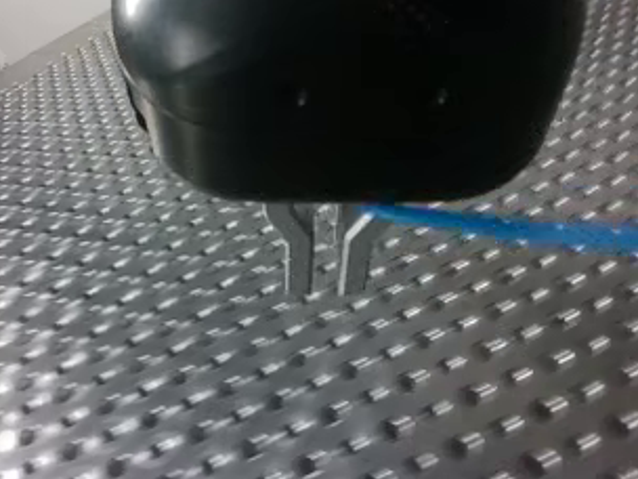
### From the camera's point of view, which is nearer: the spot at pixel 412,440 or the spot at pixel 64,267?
The spot at pixel 412,440

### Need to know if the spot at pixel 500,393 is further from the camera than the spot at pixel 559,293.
No

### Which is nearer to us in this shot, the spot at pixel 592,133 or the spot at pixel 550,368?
The spot at pixel 550,368

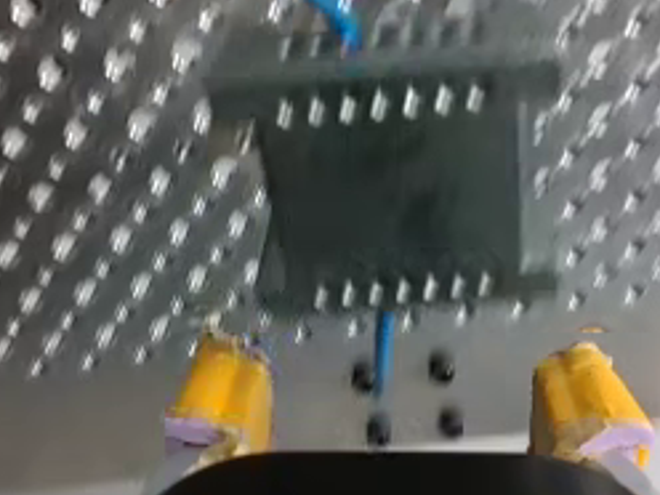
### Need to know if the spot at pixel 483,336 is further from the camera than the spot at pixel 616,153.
Yes

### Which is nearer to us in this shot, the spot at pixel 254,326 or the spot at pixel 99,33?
The spot at pixel 99,33

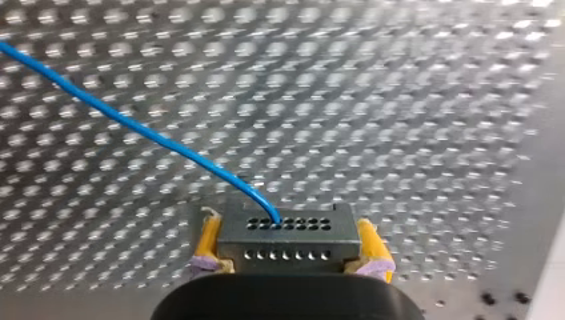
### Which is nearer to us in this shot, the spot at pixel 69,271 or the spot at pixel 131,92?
The spot at pixel 131,92

